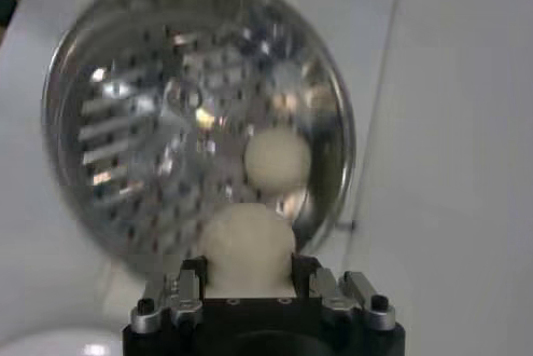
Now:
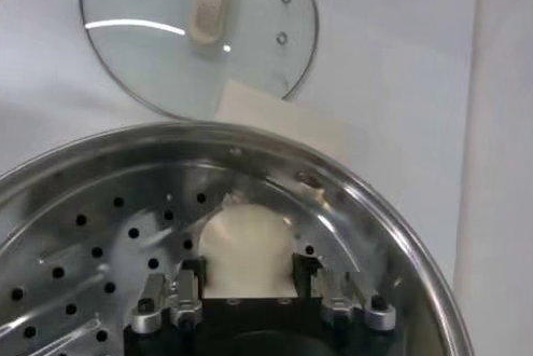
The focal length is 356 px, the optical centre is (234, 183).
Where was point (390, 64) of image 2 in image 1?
[334, 11]
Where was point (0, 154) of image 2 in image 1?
[56, 22]
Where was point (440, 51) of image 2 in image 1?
[369, 9]
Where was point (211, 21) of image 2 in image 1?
out of view
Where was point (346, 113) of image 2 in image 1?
hidden
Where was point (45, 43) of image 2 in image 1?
out of view
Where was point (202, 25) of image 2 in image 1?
out of view
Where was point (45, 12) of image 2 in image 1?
out of view
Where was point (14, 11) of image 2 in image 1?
out of view
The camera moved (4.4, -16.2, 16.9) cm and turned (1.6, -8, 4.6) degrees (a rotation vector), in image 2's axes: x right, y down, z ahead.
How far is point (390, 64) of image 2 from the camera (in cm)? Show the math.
In image 1: (334, 11)
Lens distortion: small
With the camera's turn undone = (334, 11) rotated by (-1.6, 8, -4.6) degrees = (374, 6)
Parallax in y = 6 - 64 = -58 px
Pixels from centre = 6 - 183 = -177 px
Depth = (focal length × move down - pixels from centre × move ahead) / parallax = (356 × (-16.2) - (-177) × 16.9) / (-58) = (-5767.2 - (-2991.3)) / (-58) = -2775.9 / (-58) = 47.9 cm
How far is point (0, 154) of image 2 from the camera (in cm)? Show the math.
In image 1: (56, 22)
Lens distortion: small
With the camera's turn undone = (56, 22) rotated by (-1.6, 8, -4.6) degrees = (105, 55)
Parallax in x = 105 - 0 = 105 px
Pixels from centre = 105 - 234 = -129 px
Depth = (focal length × move right - pixels from centre × move ahead) / parallax = (356 × 4.4 - (-129) × 16.9) / 105 = (1566.4 - (-2180.1)) / 105 = 3746.5 / 105 = 35.7 cm
